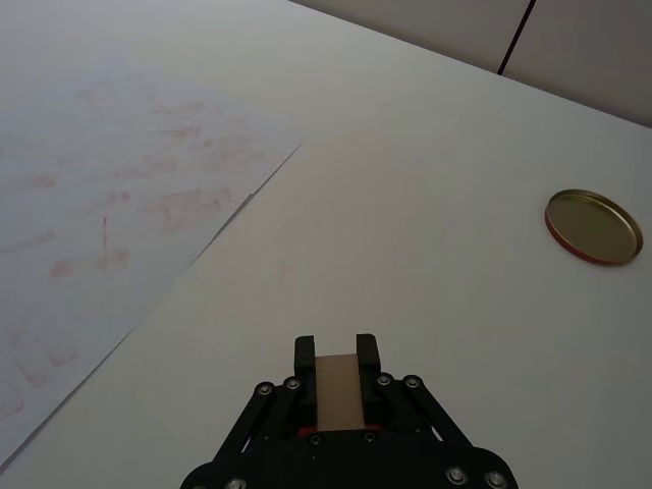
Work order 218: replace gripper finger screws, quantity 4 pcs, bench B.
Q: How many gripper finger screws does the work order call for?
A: The work order calls for 4 gripper finger screws.
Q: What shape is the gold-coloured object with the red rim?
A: Round
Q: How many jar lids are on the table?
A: One
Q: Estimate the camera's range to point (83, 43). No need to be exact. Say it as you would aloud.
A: thirty-seven centimetres
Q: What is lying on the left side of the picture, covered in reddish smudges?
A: White paper
